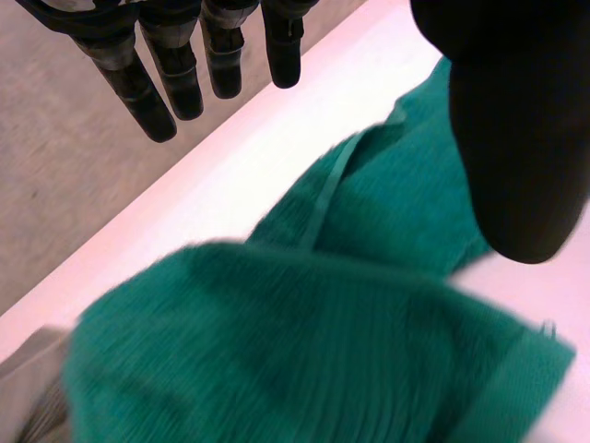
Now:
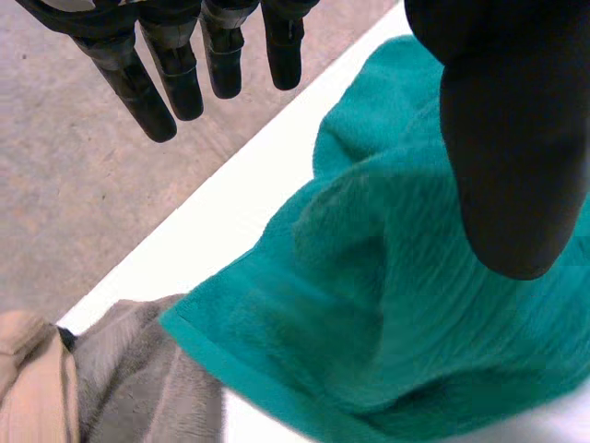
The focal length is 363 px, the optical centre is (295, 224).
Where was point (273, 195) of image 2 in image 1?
[231, 201]
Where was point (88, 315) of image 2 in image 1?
[12, 333]
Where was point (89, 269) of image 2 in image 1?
[15, 277]
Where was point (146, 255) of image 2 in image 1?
[84, 263]
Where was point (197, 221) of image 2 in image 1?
[145, 227]
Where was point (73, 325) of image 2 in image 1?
out of view
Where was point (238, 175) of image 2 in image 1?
[193, 175]
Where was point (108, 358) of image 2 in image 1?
[14, 416]
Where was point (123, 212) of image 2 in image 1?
[58, 213]
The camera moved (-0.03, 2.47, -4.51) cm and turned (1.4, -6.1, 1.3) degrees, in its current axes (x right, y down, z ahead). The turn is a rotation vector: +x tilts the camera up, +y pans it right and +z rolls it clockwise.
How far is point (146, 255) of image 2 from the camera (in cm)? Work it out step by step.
Same point in image 1: (84, 263)
Lens distortion: small
Without the rotation = (84, 263) rotated by (-1.4, 6.1, -1.3) degrees = (133, 274)
Disparity in y = 274 - 255 = 19 px
Pixels from centre = 274 - 224 = 50 px
Depth = (focal length * move down - pixels from centre * move ahead) / disparity = (363 * 2.47 - 50 * (-4.51)) / 19 = (896.61 - (-225.5)) / 19 = 1122.11 / 19 = 59.1 cm
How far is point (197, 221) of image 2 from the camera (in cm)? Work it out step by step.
Same point in image 1: (145, 227)
Lens distortion: small
Without the rotation = (145, 227) rotated by (-1.4, 6.1, -1.3) degrees = (189, 238)
Disparity in y = 238 - 221 = 17 px
Pixels from centre = 238 - 224 = 14 px
Depth = (focal length * move down - pixels from centre * move ahead) / disparity = (363 * 2.47 - 14 * (-4.51)) / 17 = (896.61 - (-63.14)) / 17 = 959.75 / 17 = 56.5 cm
